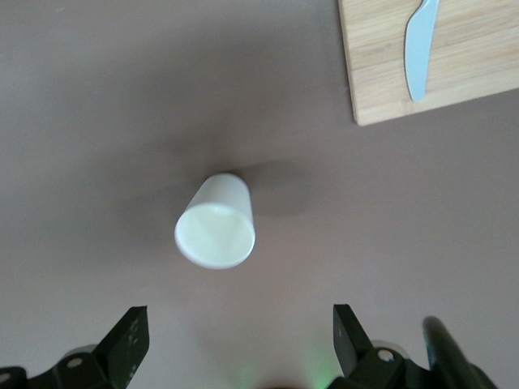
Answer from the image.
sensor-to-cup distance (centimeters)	32.3
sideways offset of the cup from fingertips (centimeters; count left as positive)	3.5
